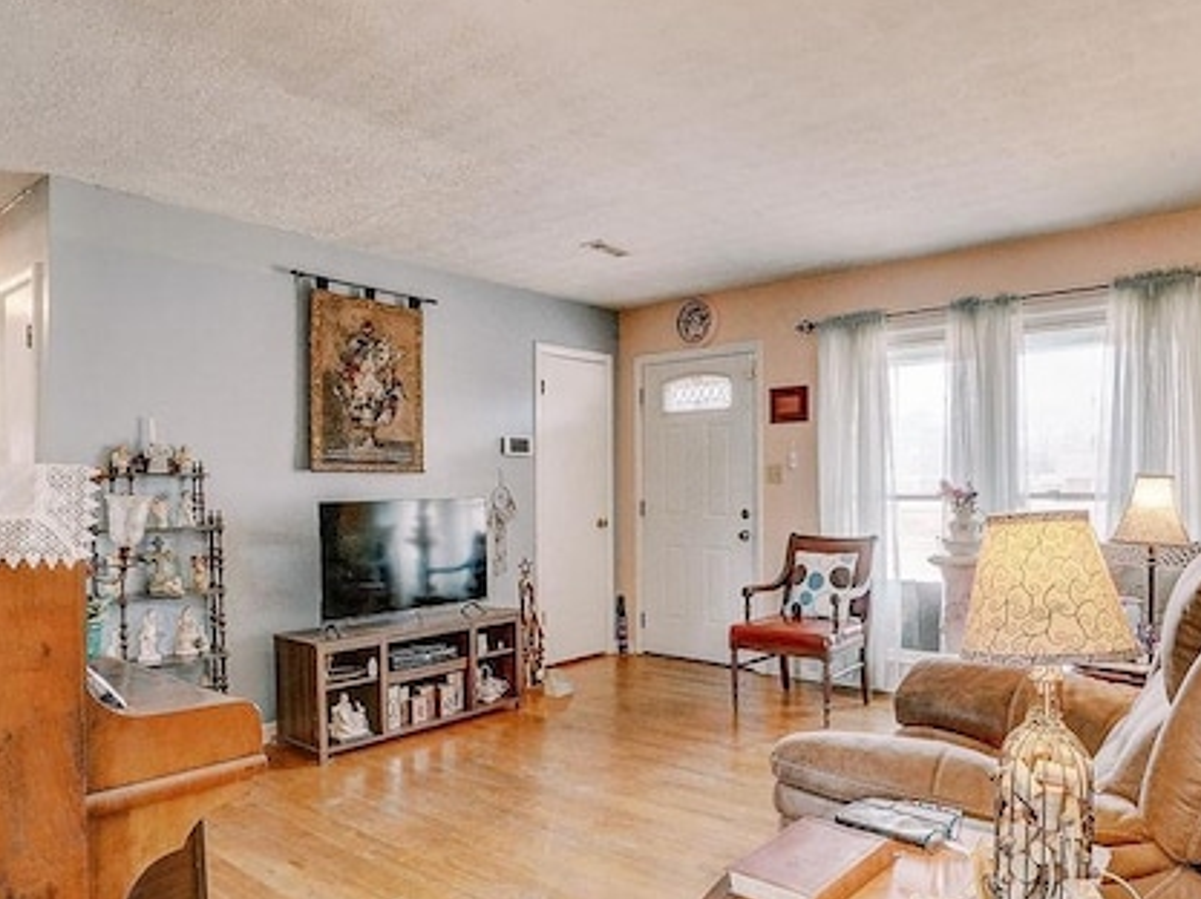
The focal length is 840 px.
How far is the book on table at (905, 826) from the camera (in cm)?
164.8
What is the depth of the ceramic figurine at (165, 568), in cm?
356.4
